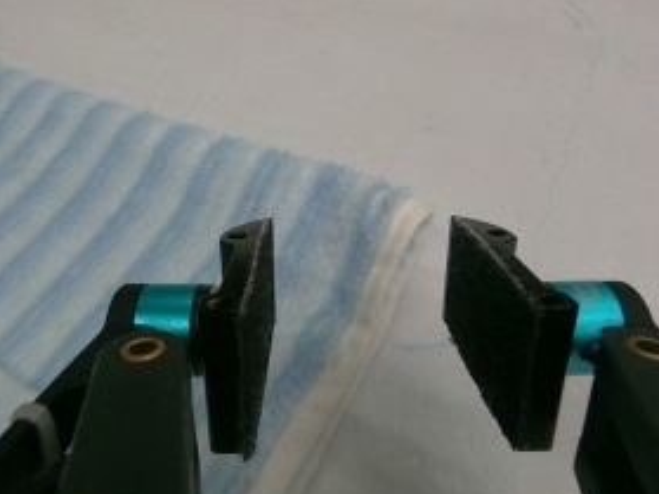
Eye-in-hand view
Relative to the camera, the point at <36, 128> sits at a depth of 7.8 inches.
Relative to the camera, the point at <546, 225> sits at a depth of 5.9 inches.
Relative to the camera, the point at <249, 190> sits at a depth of 6.7 inches.
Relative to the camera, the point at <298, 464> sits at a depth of 4.6 inches.
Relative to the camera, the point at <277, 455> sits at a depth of 4.7 inches.
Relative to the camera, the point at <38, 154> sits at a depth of 7.5 inches.
